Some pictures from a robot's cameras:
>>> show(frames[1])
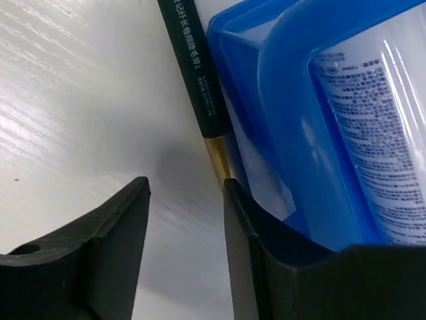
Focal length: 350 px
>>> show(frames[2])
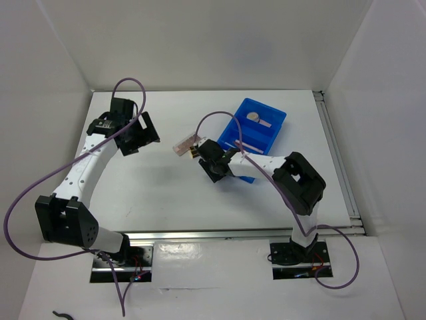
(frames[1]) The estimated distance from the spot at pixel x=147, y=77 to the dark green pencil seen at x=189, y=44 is 2.3 cm.
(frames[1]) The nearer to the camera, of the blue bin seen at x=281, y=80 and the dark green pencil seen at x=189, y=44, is the blue bin.
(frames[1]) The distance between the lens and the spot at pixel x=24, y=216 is 15.7 cm.
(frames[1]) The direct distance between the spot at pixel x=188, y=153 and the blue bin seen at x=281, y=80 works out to 9.5 cm.
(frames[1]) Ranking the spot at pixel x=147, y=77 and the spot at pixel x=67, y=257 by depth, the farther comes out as the spot at pixel x=147, y=77.
